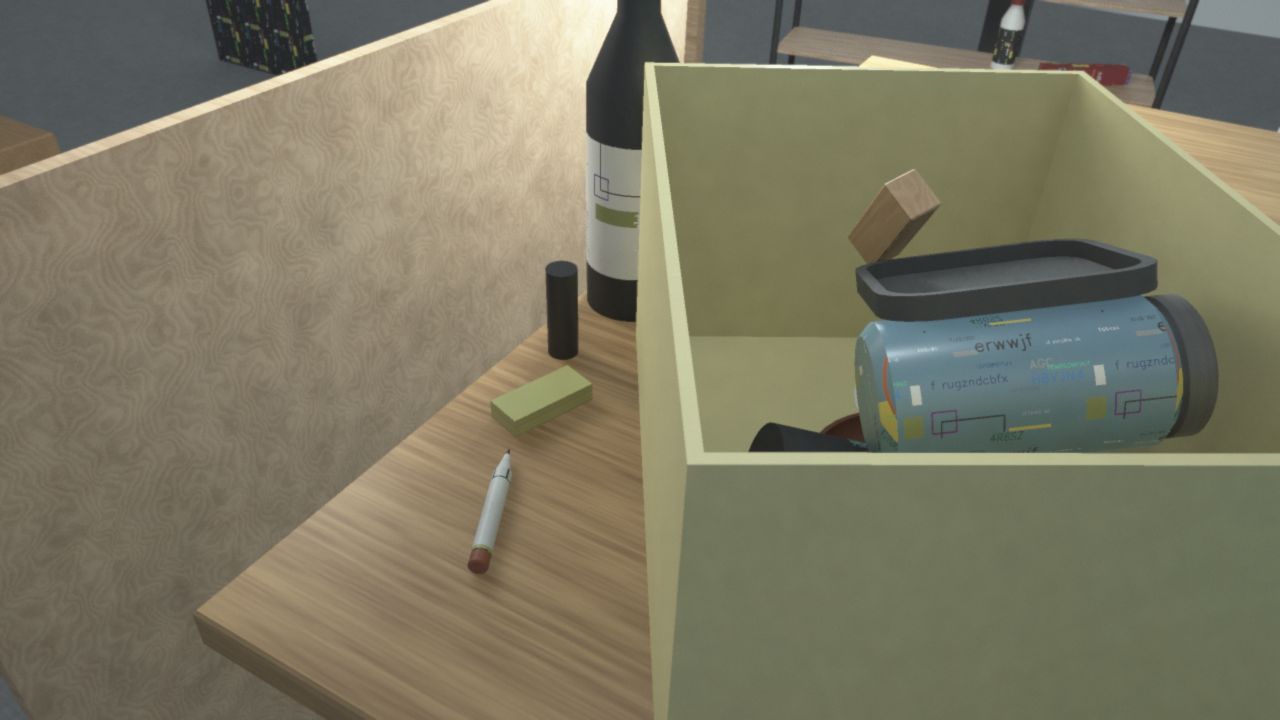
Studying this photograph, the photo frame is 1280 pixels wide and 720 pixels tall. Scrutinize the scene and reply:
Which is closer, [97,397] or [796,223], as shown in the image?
[796,223]

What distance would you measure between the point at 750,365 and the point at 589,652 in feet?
0.941

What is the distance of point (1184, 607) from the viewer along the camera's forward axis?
348 mm

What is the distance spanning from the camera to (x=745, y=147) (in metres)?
0.655

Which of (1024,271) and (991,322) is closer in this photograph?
(991,322)

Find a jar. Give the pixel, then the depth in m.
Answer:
(1038, 379), 0.404 m

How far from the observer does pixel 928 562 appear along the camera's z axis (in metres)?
0.329

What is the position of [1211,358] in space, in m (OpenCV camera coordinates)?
(0.247, -0.001, 0.402)

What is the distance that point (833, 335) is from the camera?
2.463ft

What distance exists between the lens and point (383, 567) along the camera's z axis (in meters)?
0.546

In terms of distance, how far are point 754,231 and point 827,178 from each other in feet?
0.213

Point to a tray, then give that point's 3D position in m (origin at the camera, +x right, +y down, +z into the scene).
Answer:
(1003,271), at (0.197, -0.048, 0.504)

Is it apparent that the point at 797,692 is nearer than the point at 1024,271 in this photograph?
Yes

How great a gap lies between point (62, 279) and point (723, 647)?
62.4 cm

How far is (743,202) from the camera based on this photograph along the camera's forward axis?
2.229 feet

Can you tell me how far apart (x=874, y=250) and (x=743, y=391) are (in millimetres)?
183

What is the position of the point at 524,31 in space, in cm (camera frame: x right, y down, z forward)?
(-14.0, -39.9, 113.2)

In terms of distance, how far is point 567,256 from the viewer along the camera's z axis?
1.396 m

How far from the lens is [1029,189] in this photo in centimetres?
68.0
